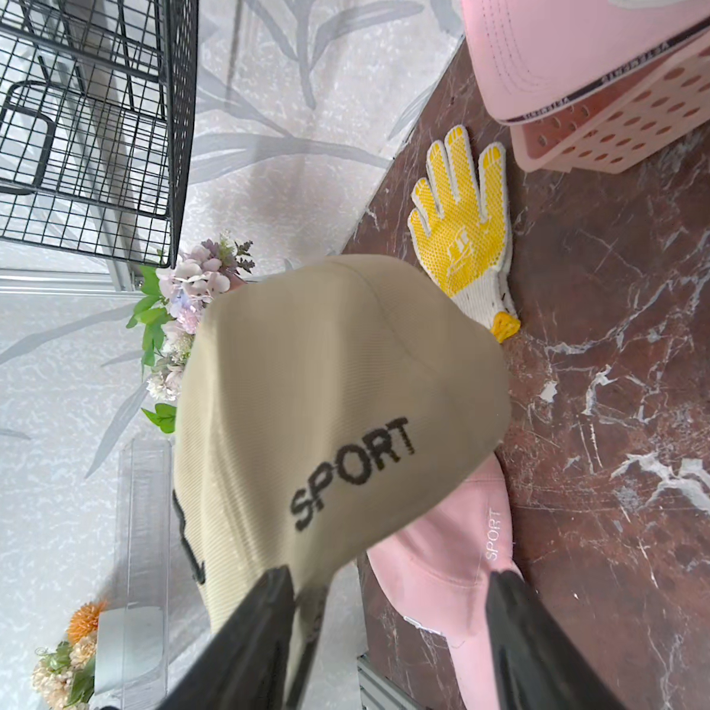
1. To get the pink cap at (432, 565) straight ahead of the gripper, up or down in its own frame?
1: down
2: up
1
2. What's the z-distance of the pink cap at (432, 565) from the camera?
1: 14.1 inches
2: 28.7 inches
1
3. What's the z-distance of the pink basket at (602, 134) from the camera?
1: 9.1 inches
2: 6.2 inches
1
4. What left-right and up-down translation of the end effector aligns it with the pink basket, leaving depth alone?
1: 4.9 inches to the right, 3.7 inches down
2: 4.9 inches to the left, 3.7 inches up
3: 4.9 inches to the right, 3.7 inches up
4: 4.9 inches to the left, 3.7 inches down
3
